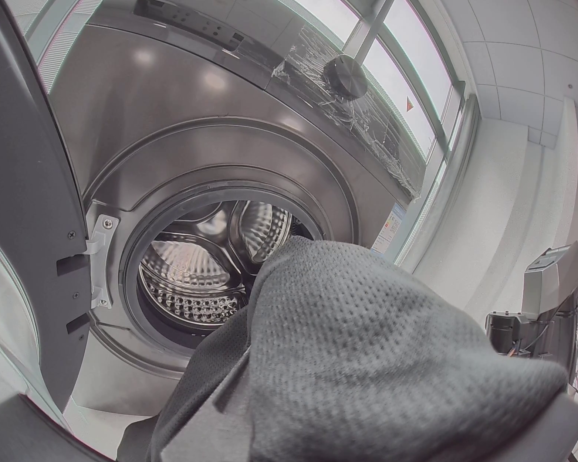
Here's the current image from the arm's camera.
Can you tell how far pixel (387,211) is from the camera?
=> It's about 35.4 cm away.
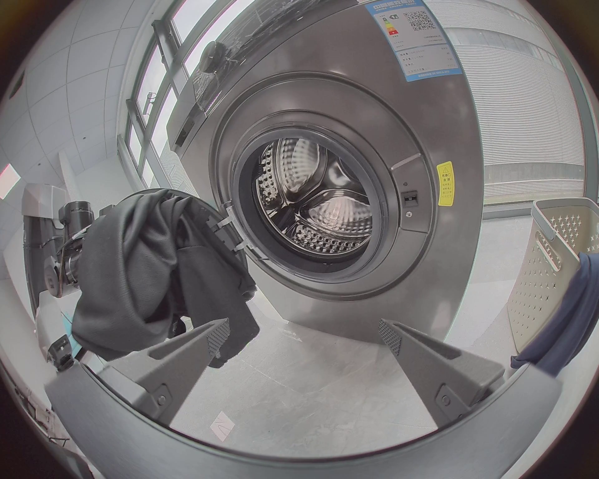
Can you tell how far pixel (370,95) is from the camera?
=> It's about 13.6 cm away.
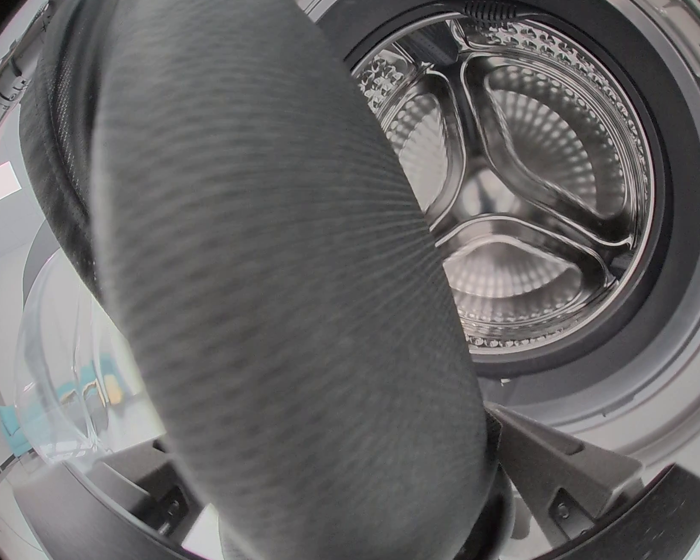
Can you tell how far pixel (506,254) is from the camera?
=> It's about 32.5 cm away.
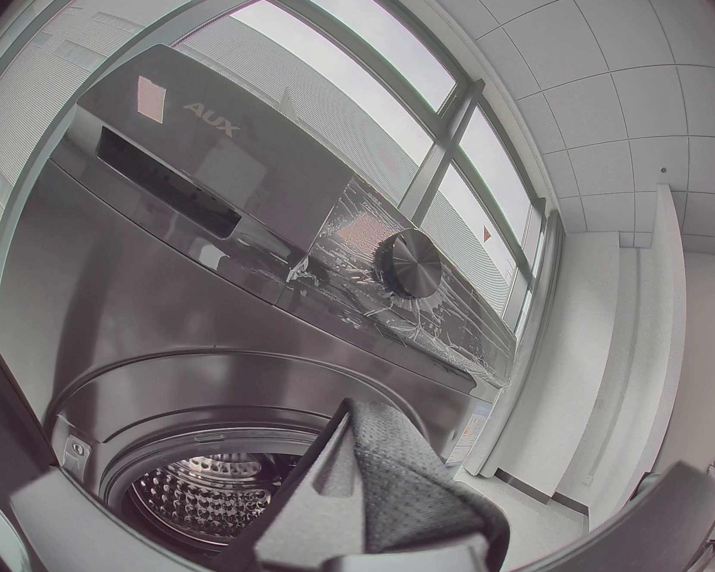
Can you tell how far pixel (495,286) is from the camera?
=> It's about 170.6 cm away.
